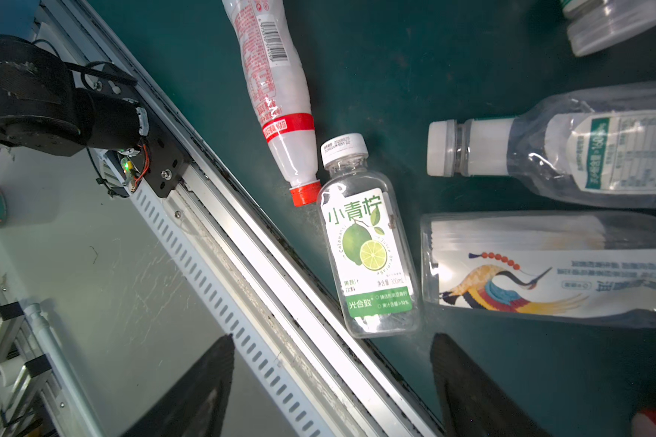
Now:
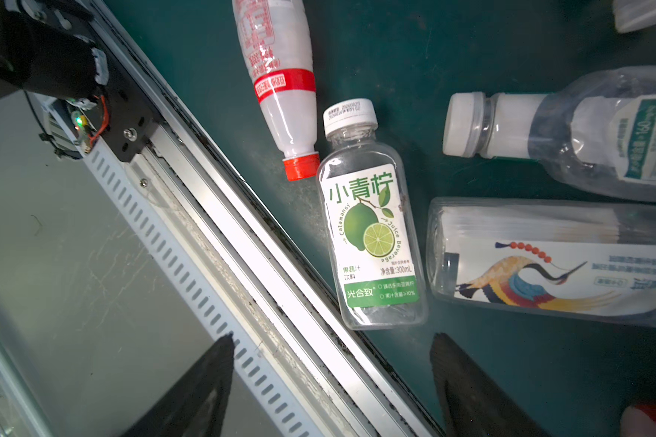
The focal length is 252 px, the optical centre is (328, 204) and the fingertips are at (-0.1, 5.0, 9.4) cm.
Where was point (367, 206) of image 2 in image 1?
[361, 225]
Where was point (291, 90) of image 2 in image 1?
[292, 131]
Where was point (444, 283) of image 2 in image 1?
[430, 291]
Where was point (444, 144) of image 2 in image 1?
[427, 166]
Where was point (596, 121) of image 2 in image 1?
[556, 139]
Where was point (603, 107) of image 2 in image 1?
[560, 127]
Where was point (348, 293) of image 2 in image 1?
[350, 304]
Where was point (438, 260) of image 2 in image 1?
[423, 271]
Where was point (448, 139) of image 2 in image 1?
[429, 162]
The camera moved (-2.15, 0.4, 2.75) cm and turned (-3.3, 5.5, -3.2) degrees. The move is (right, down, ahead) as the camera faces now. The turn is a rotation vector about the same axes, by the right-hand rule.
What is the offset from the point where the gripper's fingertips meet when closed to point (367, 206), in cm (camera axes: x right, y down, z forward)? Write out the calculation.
In image 1: (361, 225)
Lens distortion: small
With the camera's turn undone = (361, 225) rotated by (3.3, -5.5, 3.2) degrees = (336, 211)
Disparity in x = 336 - 367 = -31 px
Pixels from centre = 336 - 328 = 8 px
Depth = (focal length * move right - pixels from centre * move ahead) / disparity = (252 * (-2.15) - 8 * 2.75) / (-31) = (-541.8 - 22) / (-31) = -563.8 / (-31) = 18.2 cm
Right of the camera = (x - centre x) * depth / focal length = (367 - 328) * 18.2 / 252 = 2.8 cm
Down from the camera = (y - centre y) * depth / focal length = (206 - 204) * 18.2 / 252 = 0.1 cm
From the fingertips = (right, down, depth) - fingertips = (2.8, 0.1, 18.2) - (-0.1, 5.0, 9.4) = (2.9, -4.9, 8.8) cm
Between the fingers? no
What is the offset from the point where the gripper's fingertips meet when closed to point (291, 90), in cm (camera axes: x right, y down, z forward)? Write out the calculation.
In image 1: (292, 131)
Lens distortion: small, but non-square pixels can throw off triangulation
Estimated depth: about 18.6 cm
Right of the camera: about -2.7 cm
Down from the camera: about -7.9 cm
From the fingertips = (right, down, depth) - fingertips = (-2.7, -7.9, 18.6) - (-0.1, 5.0, 9.4) = (-2.6, -12.9, 9.2) cm
Between the fingers? no
